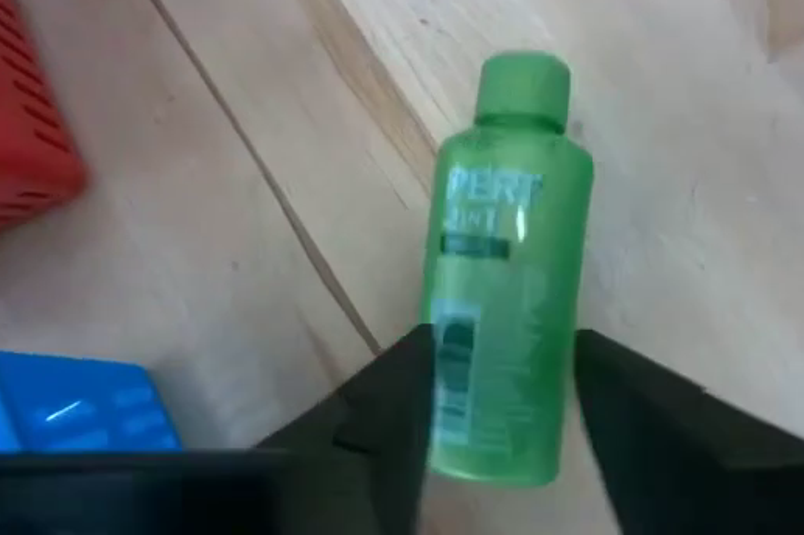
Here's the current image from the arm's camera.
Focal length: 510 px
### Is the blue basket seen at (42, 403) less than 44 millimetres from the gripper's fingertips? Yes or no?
No.

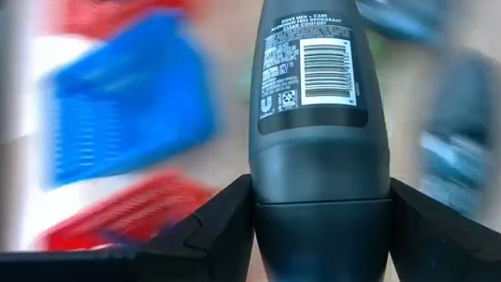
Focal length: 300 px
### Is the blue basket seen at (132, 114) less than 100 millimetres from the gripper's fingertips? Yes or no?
No.

